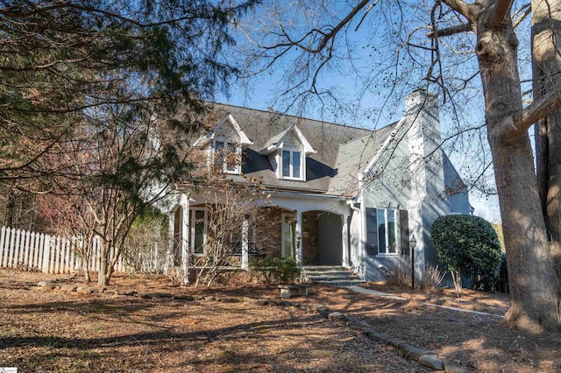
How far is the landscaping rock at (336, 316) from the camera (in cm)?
703.9
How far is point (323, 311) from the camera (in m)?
7.582
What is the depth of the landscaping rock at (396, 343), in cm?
534.6
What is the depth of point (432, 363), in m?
4.555
